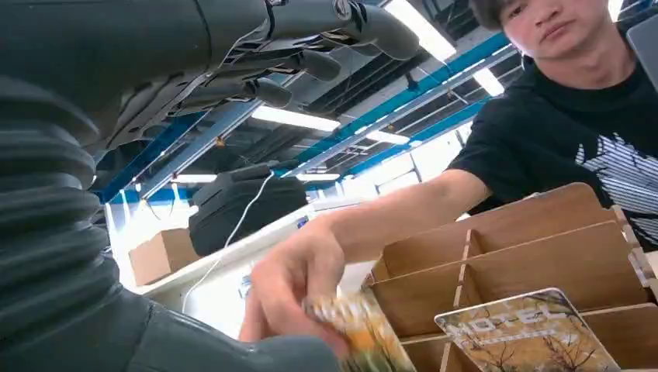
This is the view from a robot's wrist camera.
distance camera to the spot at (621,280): 8.3 inches
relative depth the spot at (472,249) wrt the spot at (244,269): -24.9 inches
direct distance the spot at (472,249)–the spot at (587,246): 3.2 inches
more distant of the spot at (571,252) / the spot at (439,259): the spot at (439,259)
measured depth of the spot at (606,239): 8.3 inches
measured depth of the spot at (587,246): 8.6 inches
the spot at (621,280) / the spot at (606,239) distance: 1.1 inches
